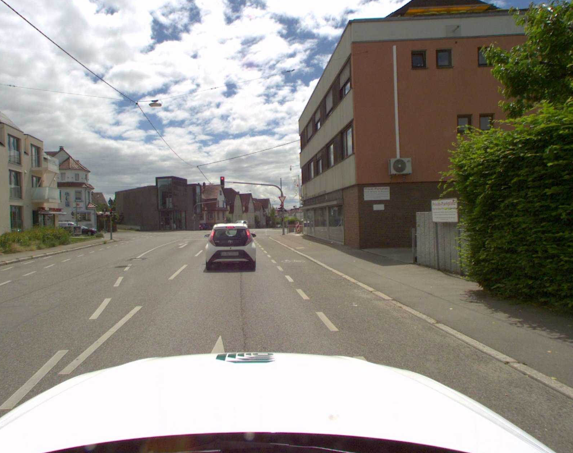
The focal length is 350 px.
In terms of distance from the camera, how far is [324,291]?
7839mm

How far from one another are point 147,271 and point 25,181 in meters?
24.5

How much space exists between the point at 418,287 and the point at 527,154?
11.2 feet

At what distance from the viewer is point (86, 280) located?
902 centimetres

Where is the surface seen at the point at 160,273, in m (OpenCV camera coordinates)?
(-3.81, 1.39, 10.14)

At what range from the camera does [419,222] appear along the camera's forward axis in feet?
37.7

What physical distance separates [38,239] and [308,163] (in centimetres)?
2057

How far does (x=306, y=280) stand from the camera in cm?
922

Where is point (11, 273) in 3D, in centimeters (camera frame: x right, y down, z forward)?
(-941, 160, 1084)

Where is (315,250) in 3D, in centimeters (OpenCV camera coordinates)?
(130, 117, 1749)

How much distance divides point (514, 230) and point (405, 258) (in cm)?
719

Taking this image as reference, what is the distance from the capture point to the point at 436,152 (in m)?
17.1

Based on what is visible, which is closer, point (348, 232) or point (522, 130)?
point (522, 130)

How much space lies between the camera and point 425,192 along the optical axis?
17.2 metres

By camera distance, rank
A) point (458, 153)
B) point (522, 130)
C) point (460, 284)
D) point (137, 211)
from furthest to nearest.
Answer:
point (137, 211), point (460, 284), point (458, 153), point (522, 130)

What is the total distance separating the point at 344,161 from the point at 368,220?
3391 millimetres

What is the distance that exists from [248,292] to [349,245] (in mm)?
11839

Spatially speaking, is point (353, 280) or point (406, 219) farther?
point (406, 219)

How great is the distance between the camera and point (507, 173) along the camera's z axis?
6097 mm

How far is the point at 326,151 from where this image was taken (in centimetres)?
2264

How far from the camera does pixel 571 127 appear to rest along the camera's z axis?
16.5ft

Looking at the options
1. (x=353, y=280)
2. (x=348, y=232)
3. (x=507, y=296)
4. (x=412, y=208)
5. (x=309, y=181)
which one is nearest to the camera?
(x=507, y=296)

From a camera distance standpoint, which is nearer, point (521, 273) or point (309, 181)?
point (521, 273)
